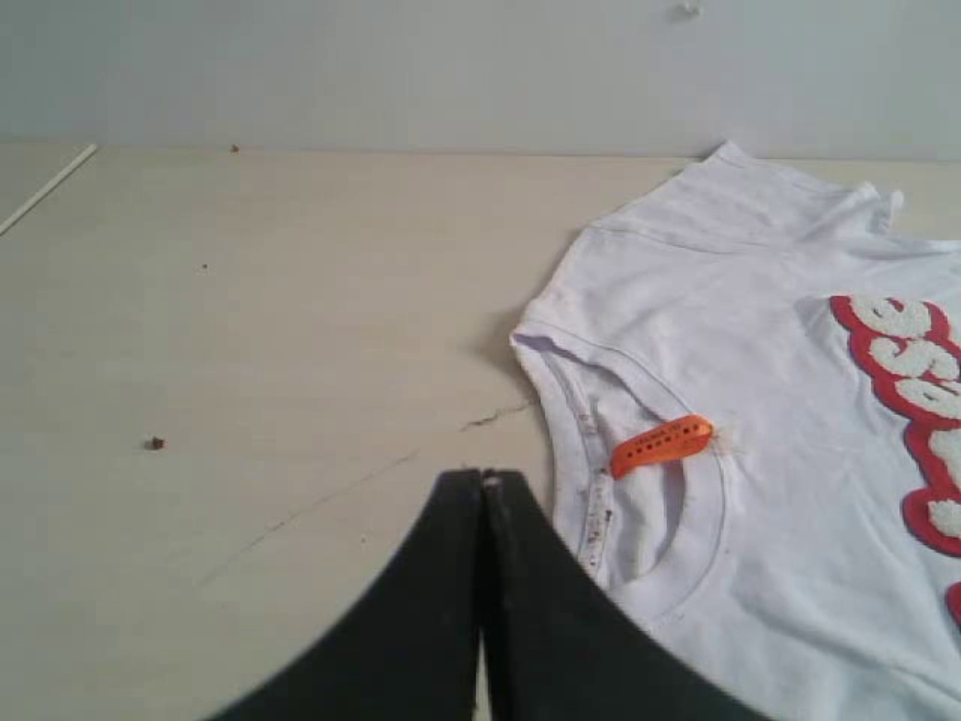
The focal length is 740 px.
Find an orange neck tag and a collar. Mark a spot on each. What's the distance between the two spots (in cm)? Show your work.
Orange neck tag: at (661, 445), depth: about 34.9 cm
Collar: at (706, 526), depth: about 32.8 cm
Offset across the image: about 3.6 cm
Depth offset = 34.9 - 32.8 = 2.1 cm
Straight-line distance = sqrt(offset across the image^2 + depth offset^2) = sqrt(3.6^2 + 2.1^2) = 4.2 cm
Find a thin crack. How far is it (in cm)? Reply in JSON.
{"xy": [496, 413], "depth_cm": 38.8}
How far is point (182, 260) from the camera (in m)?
0.51
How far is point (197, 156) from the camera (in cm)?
66.0
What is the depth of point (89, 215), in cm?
56.8
